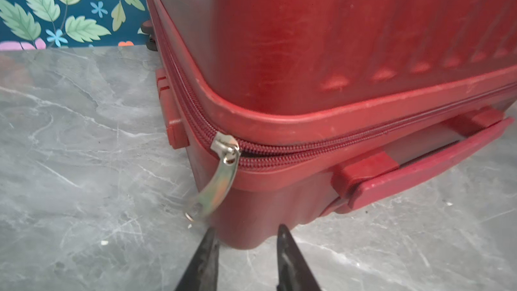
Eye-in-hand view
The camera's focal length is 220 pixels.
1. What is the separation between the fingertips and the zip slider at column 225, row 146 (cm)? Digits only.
3.9
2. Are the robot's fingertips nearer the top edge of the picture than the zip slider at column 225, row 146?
no
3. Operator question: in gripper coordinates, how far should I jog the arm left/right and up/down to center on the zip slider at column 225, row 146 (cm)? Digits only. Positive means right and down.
[-1.0, -3.4]
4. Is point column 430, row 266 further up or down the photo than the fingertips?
down
